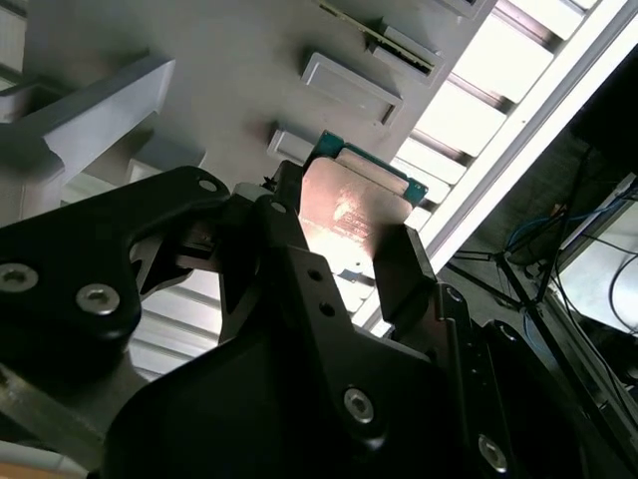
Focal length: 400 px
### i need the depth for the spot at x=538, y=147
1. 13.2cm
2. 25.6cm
2. 25.6cm

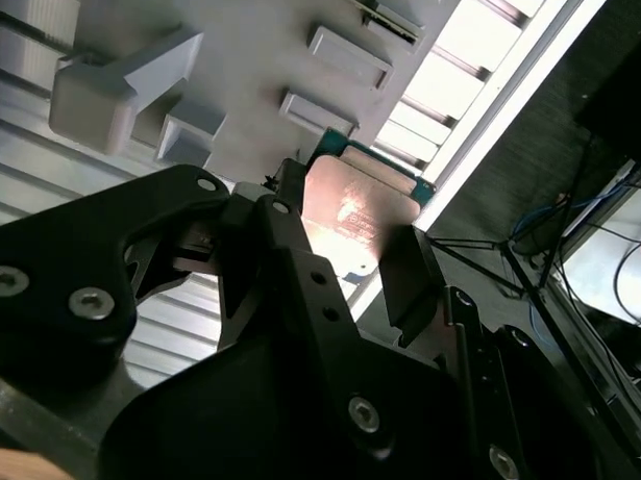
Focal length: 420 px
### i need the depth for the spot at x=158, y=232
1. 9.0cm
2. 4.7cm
1. 9.0cm

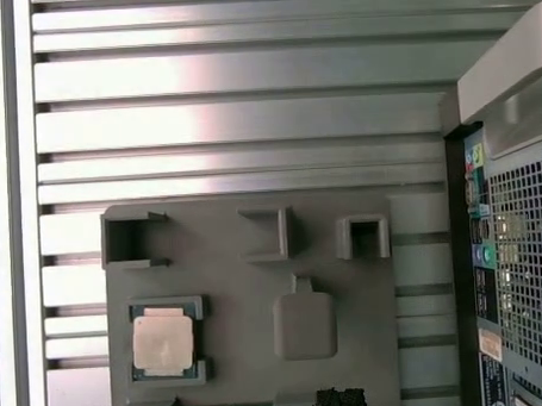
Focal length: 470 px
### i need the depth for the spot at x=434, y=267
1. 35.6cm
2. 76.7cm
1. 35.6cm

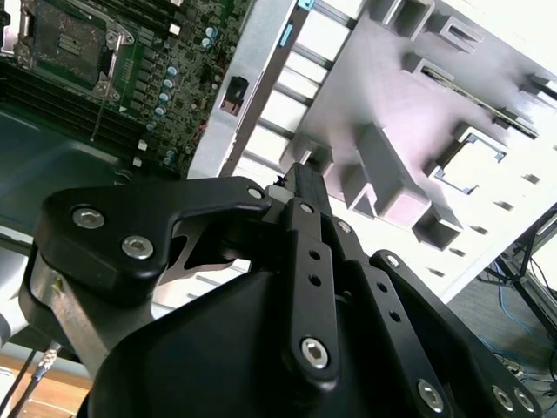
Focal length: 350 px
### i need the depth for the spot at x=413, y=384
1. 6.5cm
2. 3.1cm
1. 6.5cm

